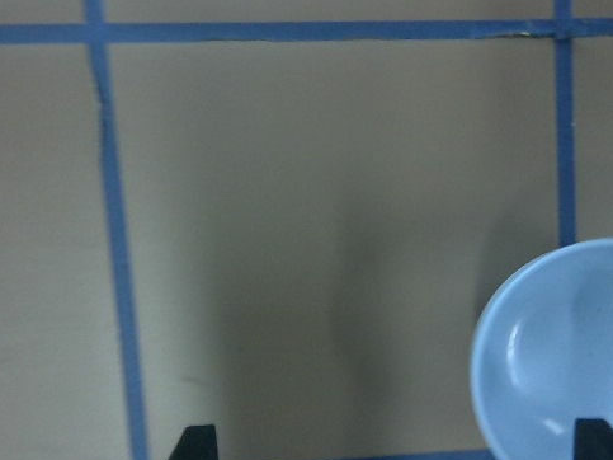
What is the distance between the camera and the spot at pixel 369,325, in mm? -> around 340 mm
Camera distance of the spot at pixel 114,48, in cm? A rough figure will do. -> around 33 cm
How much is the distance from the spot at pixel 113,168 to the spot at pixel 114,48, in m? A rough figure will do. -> around 0.06 m
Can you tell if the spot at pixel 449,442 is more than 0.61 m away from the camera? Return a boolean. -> false
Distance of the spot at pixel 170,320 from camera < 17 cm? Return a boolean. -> false
